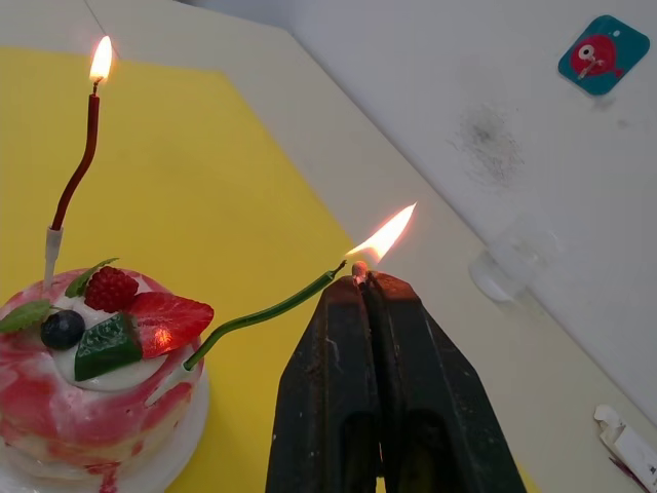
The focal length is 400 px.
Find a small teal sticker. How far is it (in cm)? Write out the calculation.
Pixel: (605, 48)
Endpoints: (580, 35), (626, 74)
Span in pixels = √((626 − 580)² + (74 − 35)²) = 60 px
Physical span ≈ 7.3 cm
Depth = focal length × physical span ÷ span in pixels = 400 × 7.3 ÷ 60 = 48.7 cm
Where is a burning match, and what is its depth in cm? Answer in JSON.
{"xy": [359, 269], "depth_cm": 10.1}
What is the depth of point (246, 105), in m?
0.494
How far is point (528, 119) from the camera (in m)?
0.539
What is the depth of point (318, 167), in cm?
50.4
